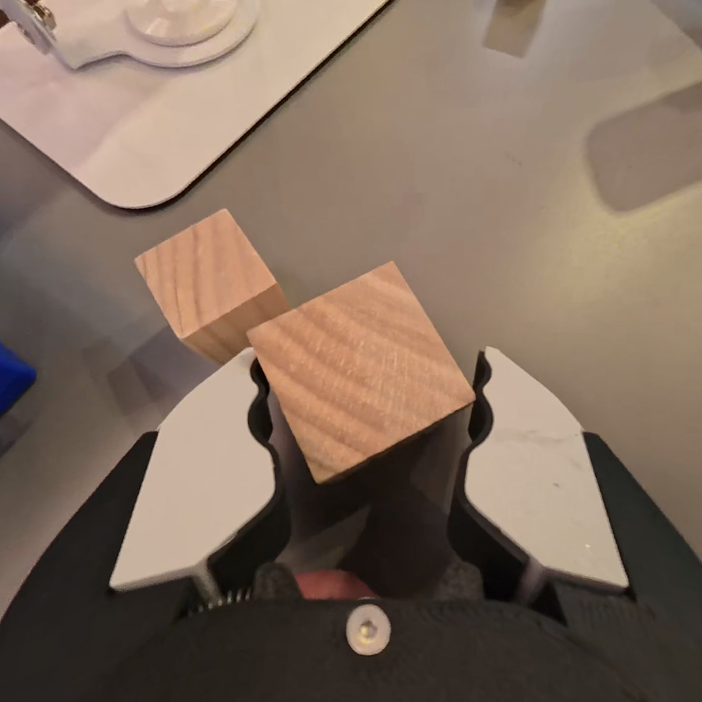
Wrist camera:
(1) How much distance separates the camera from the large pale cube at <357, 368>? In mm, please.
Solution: 109 millimetres
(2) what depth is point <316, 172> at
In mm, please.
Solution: 194 millimetres
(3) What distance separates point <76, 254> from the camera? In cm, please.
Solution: 19.0 centimetres
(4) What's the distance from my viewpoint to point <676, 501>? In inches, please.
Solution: 5.0 inches
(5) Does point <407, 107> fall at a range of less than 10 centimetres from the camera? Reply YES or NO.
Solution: NO
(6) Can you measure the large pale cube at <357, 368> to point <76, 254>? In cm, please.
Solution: 16.6 centimetres
